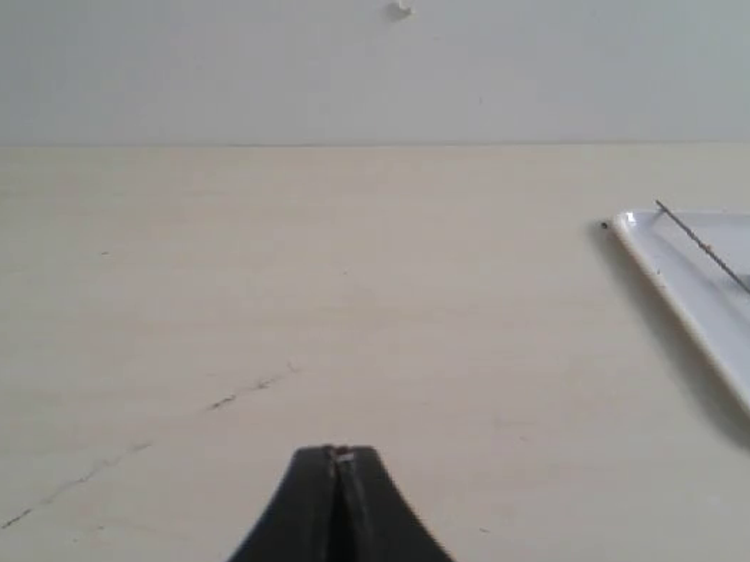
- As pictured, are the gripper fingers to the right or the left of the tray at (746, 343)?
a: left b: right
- a: left
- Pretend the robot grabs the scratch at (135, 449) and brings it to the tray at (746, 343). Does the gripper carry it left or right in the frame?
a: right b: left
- a: right
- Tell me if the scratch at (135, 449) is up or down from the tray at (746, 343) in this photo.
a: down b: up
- a: down
